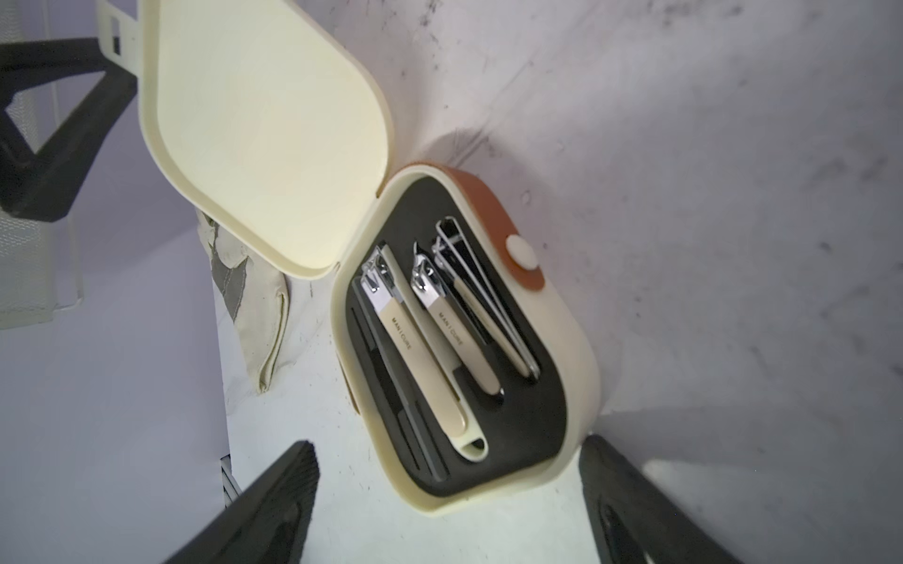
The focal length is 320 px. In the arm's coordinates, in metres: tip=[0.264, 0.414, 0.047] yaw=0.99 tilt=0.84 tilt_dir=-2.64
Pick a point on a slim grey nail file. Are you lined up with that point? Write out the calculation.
Slim grey nail file: at (393, 363)
Where the gripper would land, going straight down: (480, 434)
Offset right in the image ≈ -0.045 m
Offset up in the image ≈ 0.011 m
Image right, in the arm's axes = (cos(yaw), sin(yaw)) = (cos(0.99), sin(0.99)) = (0.549, 0.836)
Image up, in the arm's axes = (-sin(yaw), cos(yaw)) = (-0.836, 0.549)
Move = offset right × image right + offset up × image up = -0.045 × (0.549, 0.836) + 0.011 × (-0.836, 0.549) = (-0.034, -0.032) m
Target = tip + move = (0.264, 0.414) + (-0.034, -0.032) = (0.230, 0.382) m
Length of the move = √((-0.034)² + (-0.032)²) = 0.047 m
Lined up (within 0.02 m)? 0.047 ≥ 0.02, so no
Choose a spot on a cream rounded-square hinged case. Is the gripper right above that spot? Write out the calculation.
Cream rounded-square hinged case: at (265, 110)
Where the gripper would land, going straight down: (480, 434)
Offset right in the image ≈ -0.097 m
Offset up in the image ≈ 0.112 m
Image right, in the arm's axes = (cos(yaw), sin(yaw)) = (cos(0.99), sin(0.99)) = (0.549, 0.836)
Image up, in the arm's axes = (-sin(yaw), cos(yaw)) = (-0.836, 0.549)
Move = offset right × image right + offset up × image up = -0.097 × (0.549, 0.836) + 0.112 × (-0.836, 0.549) = (-0.147, -0.020) m
Target = tip + move = (0.264, 0.414) + (-0.147, -0.020) = (0.117, 0.394) m
Length of the move = √((-0.147)² + (-0.020)²) = 0.148 m
Lined up (within 0.02 m)? 0.148 ≥ 0.02, so no
